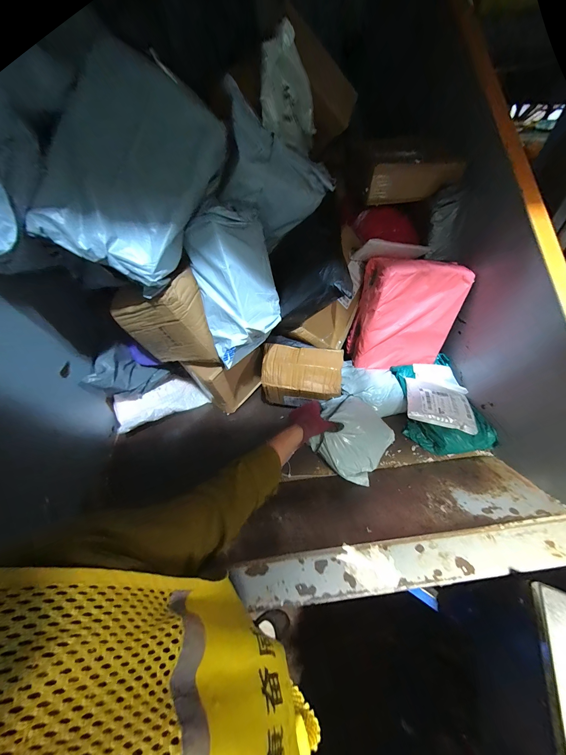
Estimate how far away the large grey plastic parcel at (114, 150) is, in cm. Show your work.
Opposite edges: (160, 65), (70, 253)
Actual size ≈ 35.4 cm
Size in the image = sqrt((160 - 70)^2 + (253 - 65)^2) = 208 px
Focal length ≈ 260 px
Depth = focal length * actual size / size in the image = 260 * 35.4 / 208 = 44.2 cm
